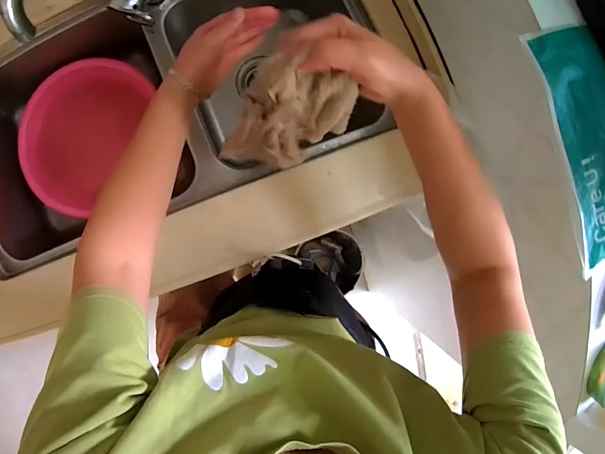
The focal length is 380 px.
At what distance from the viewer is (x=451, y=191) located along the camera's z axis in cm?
29.9

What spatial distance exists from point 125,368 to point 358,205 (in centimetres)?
40.2

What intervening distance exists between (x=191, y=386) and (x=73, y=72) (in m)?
0.592

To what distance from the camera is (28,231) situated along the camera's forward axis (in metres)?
0.547

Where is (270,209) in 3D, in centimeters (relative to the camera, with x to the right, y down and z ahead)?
(-4.4, -2.4, 51.0)

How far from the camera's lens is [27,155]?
0.544 m

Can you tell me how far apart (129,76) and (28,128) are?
22.1 centimetres

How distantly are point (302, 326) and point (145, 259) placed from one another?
0.191 meters

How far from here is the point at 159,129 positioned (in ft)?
1.091

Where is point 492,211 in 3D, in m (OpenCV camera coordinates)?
(0.167, -0.013, 0.293)

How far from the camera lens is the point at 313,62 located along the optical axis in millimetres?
246

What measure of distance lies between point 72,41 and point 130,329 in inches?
26.79

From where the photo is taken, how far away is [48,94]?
0.528 metres

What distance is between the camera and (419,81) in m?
0.269

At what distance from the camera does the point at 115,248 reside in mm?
292

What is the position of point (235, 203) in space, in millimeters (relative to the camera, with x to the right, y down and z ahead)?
(-90, -32, 498)

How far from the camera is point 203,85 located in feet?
1.199
